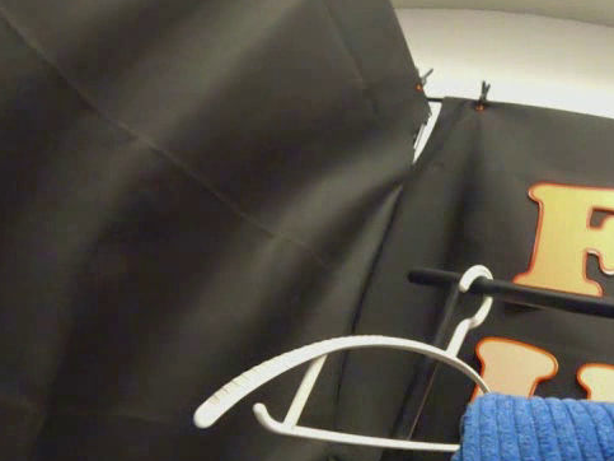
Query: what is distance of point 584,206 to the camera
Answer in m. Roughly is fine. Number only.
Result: 0.69
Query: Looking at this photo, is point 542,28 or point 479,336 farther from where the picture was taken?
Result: point 542,28
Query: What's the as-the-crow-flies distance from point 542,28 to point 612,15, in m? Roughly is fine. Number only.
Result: 0.39
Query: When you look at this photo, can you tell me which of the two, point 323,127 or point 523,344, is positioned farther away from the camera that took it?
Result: point 323,127
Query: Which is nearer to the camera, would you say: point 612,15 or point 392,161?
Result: point 392,161
